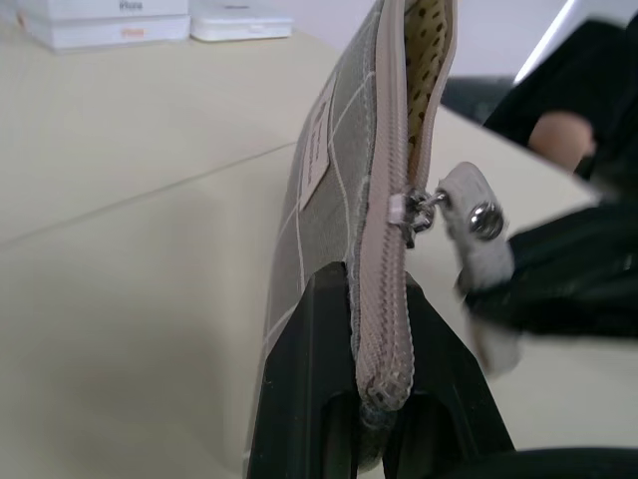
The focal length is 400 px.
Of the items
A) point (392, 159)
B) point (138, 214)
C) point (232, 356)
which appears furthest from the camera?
point (138, 214)

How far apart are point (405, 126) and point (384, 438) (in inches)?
2.38

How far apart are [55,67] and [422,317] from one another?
44.5cm

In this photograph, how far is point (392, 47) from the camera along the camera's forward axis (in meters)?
0.095

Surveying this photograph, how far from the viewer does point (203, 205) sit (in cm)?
27.4

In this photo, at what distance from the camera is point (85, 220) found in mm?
236

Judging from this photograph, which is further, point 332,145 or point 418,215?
point 332,145

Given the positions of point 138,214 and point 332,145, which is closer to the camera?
point 332,145

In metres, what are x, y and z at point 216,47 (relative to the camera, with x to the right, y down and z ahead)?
(-0.139, -0.258, 0.528)

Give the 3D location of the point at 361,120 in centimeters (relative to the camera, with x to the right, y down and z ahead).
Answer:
(1.0, -3.0, 9.9)

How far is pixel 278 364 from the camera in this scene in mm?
63

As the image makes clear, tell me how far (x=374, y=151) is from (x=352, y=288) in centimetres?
3.1

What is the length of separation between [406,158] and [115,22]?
19.08 inches

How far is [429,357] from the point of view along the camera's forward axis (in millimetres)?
61

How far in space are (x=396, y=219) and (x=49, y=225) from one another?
0.230m

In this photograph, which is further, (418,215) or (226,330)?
(226,330)

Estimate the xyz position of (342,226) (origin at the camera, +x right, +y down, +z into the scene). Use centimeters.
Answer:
(0.5, -0.4, 9.8)

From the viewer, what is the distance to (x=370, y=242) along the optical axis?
2.78 inches

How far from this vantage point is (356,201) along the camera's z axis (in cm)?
8.9

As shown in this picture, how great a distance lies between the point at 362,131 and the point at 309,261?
0.043m

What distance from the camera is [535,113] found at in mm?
813

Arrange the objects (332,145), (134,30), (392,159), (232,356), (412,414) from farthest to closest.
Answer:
(134,30), (232,356), (332,145), (392,159), (412,414)

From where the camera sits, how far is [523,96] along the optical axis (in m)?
0.835
